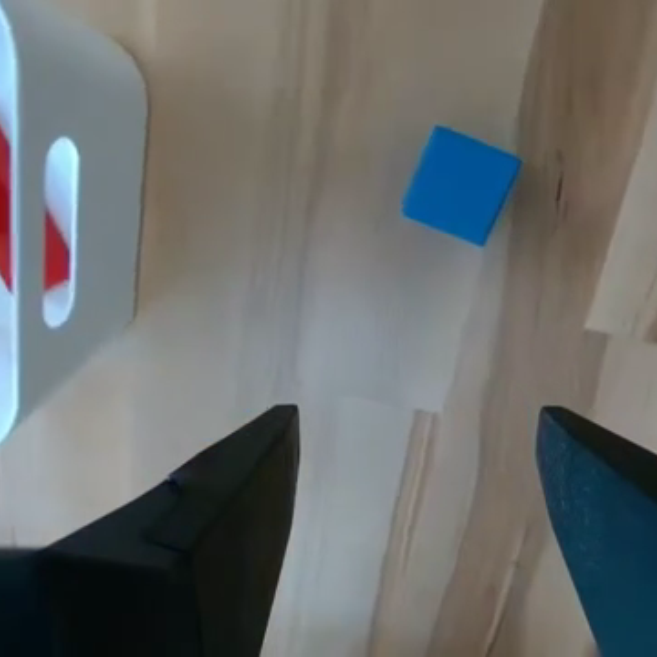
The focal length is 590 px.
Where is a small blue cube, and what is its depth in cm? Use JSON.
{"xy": [466, 176], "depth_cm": 18.8}
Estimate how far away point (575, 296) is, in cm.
22.4
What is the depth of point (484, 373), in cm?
23.8
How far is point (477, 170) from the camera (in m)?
0.19
